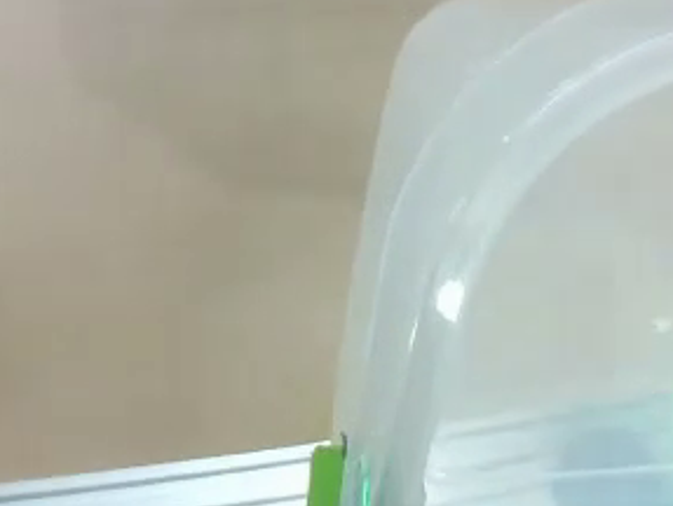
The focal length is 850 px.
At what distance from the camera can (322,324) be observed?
0.357m

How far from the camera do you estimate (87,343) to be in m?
0.338

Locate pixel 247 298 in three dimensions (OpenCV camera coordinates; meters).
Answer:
(-0.036, 0.019, 0.346)

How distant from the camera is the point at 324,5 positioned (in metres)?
0.306

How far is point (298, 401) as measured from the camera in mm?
369

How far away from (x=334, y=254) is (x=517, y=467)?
0.452 ft

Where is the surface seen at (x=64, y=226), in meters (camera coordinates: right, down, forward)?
(-0.105, -0.011, 0.318)

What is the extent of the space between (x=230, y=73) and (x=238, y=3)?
0.026 m

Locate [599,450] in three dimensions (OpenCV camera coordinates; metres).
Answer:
(0.078, 0.058, 0.238)

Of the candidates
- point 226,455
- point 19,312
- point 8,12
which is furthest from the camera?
point 226,455

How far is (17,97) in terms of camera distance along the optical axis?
29.5 cm

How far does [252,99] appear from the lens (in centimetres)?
31.5

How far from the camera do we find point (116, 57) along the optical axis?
298 mm

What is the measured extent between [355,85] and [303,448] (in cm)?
16.5

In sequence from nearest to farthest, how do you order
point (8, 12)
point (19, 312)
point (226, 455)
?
1. point (8, 12)
2. point (19, 312)
3. point (226, 455)

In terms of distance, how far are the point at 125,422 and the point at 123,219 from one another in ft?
0.308

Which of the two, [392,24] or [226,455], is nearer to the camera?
[392,24]

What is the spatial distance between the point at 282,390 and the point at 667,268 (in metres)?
0.196

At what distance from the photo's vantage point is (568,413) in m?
0.229

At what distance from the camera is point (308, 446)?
0.380 meters

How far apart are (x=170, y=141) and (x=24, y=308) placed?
9.0cm

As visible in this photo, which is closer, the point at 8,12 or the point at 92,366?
the point at 8,12
